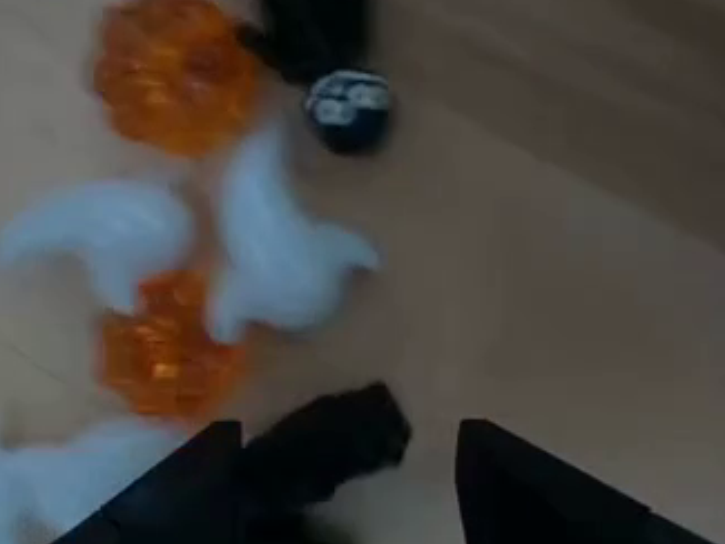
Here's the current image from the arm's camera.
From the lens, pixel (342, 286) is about 4.4 inches away.
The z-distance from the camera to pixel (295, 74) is 4.2 inches.
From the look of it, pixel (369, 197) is 4.5 inches from the camera.
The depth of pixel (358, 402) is 4.5 inches.
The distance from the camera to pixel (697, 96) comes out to 4.3 inches.
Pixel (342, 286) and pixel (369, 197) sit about 0.6 inches from each other.
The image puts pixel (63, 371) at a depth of 4.8 inches.
